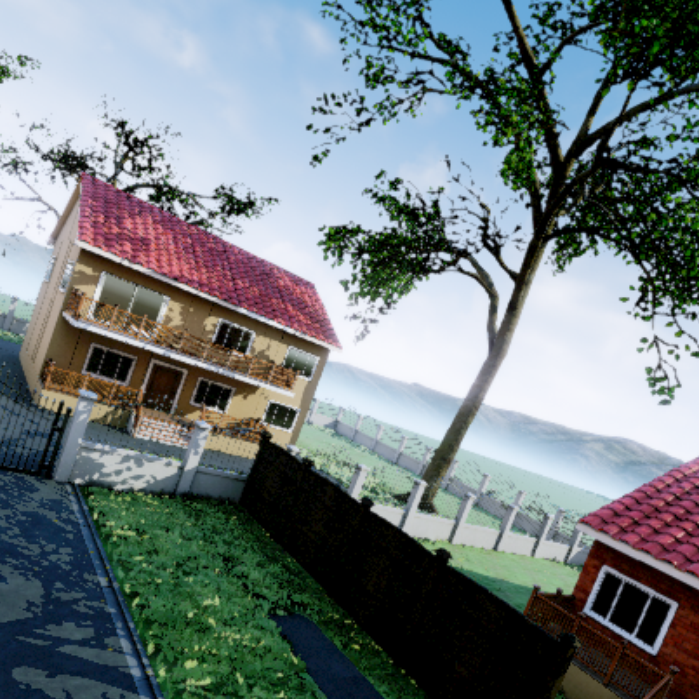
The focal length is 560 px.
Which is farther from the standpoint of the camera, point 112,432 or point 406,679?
point 112,432

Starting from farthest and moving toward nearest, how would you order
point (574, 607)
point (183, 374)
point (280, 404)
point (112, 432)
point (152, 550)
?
point (280, 404), point (183, 374), point (112, 432), point (574, 607), point (152, 550)

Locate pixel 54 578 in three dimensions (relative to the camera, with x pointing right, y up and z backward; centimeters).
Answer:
(-545, -423, -973)

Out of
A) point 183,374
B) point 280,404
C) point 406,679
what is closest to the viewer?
point 406,679

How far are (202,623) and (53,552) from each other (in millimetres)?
3437

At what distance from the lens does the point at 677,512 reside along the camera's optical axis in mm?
14560

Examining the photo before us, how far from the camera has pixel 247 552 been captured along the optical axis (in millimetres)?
13797

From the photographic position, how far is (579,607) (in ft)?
47.3

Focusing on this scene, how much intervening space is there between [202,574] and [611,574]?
34.6 feet

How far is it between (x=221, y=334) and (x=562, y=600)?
62.9 ft

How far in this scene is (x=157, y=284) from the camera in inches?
998

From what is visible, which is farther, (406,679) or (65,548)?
(65,548)

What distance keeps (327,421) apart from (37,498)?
136ft

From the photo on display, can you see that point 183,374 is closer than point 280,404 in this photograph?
Yes

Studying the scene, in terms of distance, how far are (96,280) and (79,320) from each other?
3143 millimetres

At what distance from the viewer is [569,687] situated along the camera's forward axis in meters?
12.0

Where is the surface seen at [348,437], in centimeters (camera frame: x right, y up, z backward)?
(-13, -858, -5228)

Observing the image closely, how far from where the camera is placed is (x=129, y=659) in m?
8.18

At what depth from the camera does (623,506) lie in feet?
49.4

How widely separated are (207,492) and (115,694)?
9.96 meters

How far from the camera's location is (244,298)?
27647mm

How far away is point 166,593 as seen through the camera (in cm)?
1048

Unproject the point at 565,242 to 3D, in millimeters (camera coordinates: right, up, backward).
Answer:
(12960, 6162, -34691)
